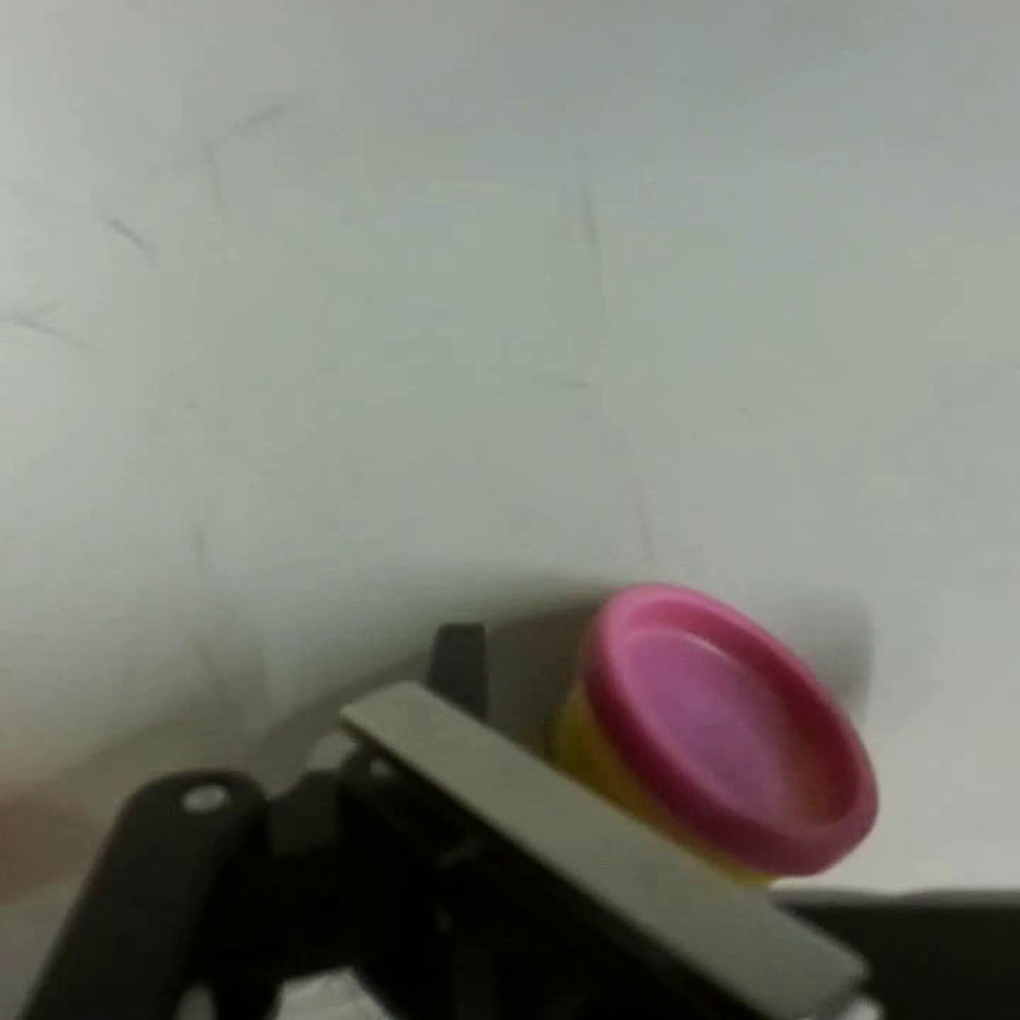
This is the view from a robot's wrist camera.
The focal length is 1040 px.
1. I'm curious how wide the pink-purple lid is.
about 5.4 cm
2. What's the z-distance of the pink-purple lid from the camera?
about 17.0 cm
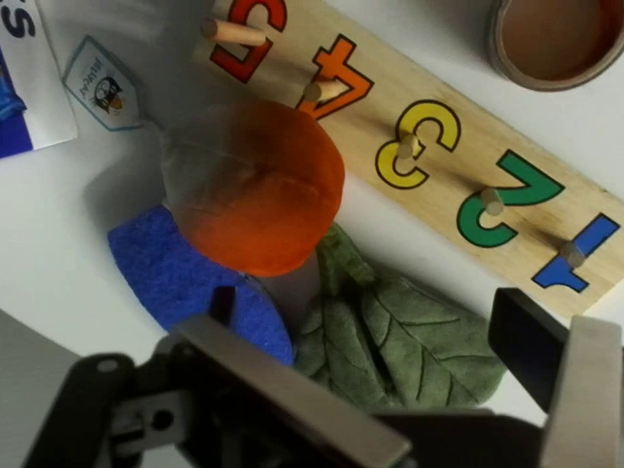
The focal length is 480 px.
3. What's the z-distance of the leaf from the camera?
about 23.0 cm
